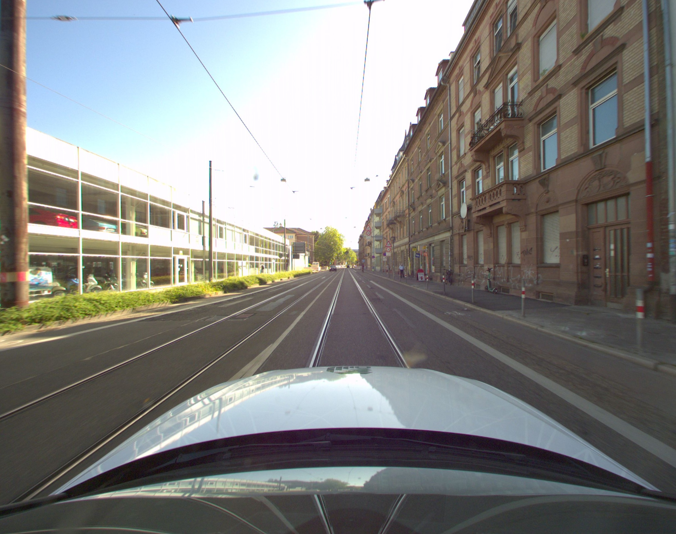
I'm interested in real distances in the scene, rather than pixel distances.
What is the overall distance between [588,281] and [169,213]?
27761 mm

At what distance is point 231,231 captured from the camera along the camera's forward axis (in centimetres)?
2957

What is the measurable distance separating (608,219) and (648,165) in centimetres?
193

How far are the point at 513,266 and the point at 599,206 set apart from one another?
4371 mm

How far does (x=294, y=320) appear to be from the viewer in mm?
7464

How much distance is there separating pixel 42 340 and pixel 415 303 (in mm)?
10693

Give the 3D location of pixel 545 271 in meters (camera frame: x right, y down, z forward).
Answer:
(8.06, 0.18, 10.27)

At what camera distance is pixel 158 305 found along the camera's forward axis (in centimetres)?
1127

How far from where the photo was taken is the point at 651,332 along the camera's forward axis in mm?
5439

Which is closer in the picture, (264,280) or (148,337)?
(148,337)

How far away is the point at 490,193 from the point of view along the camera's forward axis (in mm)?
12464

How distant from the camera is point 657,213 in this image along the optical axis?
6405mm

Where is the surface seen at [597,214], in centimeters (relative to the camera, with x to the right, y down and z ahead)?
(826, -165, 837)

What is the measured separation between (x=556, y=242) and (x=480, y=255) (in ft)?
18.9

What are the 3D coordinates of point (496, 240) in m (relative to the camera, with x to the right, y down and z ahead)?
(8.17, -1.35, 13.72)

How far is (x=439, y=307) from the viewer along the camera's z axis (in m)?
10.1

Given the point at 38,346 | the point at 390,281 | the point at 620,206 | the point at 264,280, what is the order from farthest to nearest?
the point at 390,281, the point at 264,280, the point at 620,206, the point at 38,346

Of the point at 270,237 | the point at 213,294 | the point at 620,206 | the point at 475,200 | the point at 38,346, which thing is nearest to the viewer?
the point at 38,346

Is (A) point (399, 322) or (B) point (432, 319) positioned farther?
(B) point (432, 319)

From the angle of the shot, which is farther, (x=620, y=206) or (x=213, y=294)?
(x=213, y=294)

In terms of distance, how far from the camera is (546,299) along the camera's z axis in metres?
10.1

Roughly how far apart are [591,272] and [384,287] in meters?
11.4

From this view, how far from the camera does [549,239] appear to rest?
10.3m
